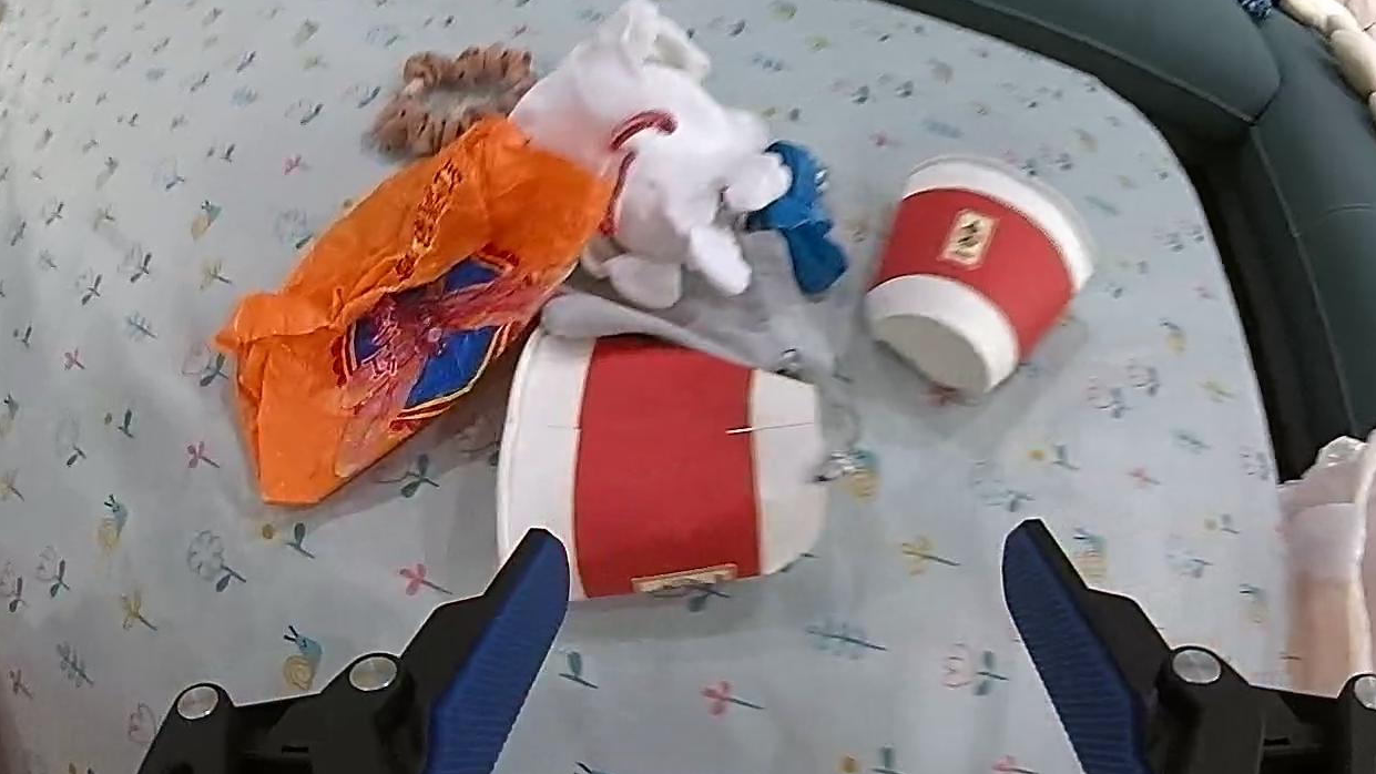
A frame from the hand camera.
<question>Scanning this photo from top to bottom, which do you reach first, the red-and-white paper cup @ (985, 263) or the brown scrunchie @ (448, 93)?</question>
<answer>The brown scrunchie</answer>
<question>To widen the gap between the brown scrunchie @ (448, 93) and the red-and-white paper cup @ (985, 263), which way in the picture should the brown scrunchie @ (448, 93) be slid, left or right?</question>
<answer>Left</answer>
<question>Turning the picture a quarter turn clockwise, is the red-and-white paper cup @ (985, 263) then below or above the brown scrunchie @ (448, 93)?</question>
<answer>Below</answer>
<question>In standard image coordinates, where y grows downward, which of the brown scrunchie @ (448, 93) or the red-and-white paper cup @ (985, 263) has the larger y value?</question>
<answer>The red-and-white paper cup</answer>
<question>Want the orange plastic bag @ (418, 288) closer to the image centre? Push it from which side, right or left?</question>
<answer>Left</answer>
